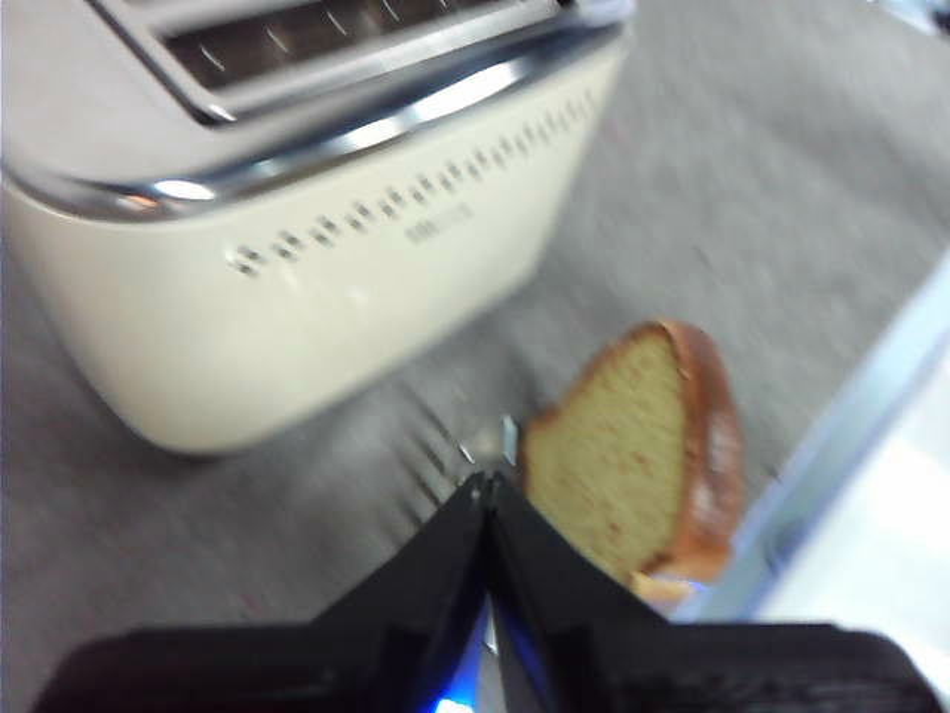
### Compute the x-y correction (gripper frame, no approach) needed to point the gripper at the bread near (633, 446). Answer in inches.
Right by 2.2 inches, down by 1.9 inches

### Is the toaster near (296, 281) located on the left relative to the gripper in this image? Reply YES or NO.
YES

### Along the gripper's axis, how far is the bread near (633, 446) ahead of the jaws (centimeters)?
10.9 centimeters

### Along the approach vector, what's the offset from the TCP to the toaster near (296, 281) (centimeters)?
11.1 centimeters

